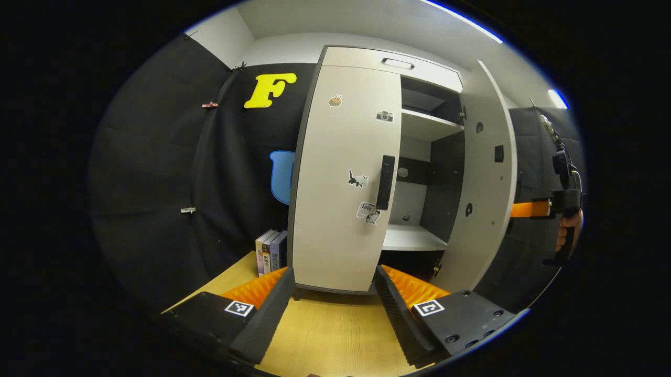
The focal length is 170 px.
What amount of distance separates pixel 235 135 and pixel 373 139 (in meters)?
0.75

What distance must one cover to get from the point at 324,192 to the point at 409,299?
0.37m

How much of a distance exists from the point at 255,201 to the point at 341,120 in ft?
2.16

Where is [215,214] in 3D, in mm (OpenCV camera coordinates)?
(-695, 144, 759)

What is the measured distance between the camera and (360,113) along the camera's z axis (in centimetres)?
40.4

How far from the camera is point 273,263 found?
543 mm

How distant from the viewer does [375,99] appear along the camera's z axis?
15.64 inches

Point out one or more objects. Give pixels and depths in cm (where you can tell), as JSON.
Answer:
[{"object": "light wooden tabletop", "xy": [325, 334]}, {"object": "tall beige double-door cabinet", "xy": [343, 173], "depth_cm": 42.3}]

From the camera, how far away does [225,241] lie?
31.45 inches

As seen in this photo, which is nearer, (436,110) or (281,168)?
(436,110)

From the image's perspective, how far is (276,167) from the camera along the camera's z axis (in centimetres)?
80.0

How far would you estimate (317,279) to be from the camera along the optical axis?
0.47 m

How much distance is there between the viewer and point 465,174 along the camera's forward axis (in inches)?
16.03

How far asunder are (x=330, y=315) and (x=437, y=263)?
1.410 ft

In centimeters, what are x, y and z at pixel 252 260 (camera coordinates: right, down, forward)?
(-43.2, 38.9, 70.2)

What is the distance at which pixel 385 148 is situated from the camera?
0.41 m

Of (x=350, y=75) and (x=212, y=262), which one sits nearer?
(x=350, y=75)

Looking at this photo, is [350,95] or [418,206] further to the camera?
[418,206]
